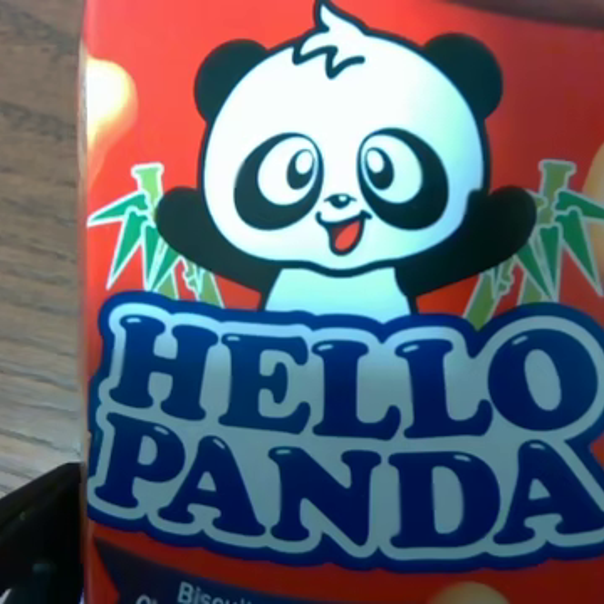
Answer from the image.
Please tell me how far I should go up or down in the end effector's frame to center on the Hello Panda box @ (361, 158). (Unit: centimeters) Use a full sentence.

In the gripper's own frame, the Hello Panda box's up/down displacement from the approach line is 5.9 centimeters up.

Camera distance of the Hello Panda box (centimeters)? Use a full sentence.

The distance between the lens and the Hello Panda box is 6.4 centimeters.

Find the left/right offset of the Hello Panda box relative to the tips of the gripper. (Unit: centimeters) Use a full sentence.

The left/right displacement of the Hello Panda box relative to the tool tip is 0.5 centimeters to the right.

